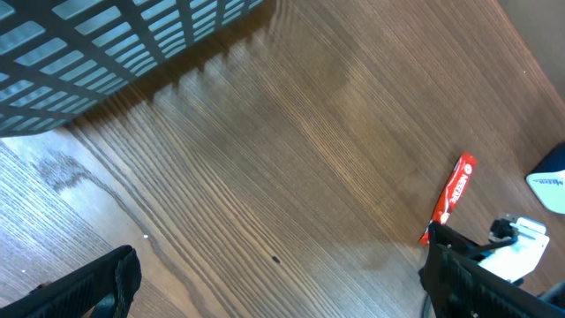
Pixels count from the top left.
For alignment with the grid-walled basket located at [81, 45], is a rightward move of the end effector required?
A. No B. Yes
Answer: A.
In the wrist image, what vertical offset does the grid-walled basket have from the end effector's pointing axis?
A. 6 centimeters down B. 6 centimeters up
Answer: B.
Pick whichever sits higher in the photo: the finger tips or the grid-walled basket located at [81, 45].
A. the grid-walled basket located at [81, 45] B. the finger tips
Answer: A.
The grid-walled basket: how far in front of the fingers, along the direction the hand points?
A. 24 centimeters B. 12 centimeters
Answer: B.
